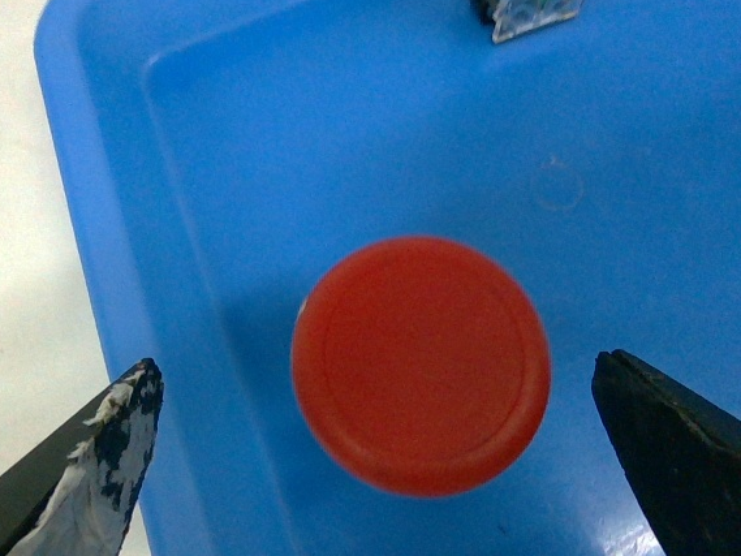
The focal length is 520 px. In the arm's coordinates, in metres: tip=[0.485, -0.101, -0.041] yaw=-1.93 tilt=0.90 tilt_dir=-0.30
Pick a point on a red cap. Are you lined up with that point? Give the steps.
Red cap: at (419, 361)
Spot straight below the gripper: (383, 369)
Gap right in the picture ≈ 0.005 m
Gap up in the picture ≈ -0.002 m
Picture right, in the arm's axes = (cos(yaw), sin(yaw)) = (cos(-1.93), sin(-1.93)) = (-0.352, -0.936)
Picture up, in the arm's axes = (-sin(yaw), cos(yaw)) = (0.936, -0.352)
Move = gap right * picture right + gap up * picture up = 0.005 * (-0.352, -0.936) + (-0.002) * (0.936, -0.352) = (-0.004, -0.004) m
Target = tip + move = (0.485, -0.101) + (-0.004, -0.004) = (0.481, -0.105) m
Distance to move = sqrt((-0.004)^2 + (-0.004)^2) = 0.006 m
Lined up (within 0.02 m)? 0.006 < 0.02, so yes
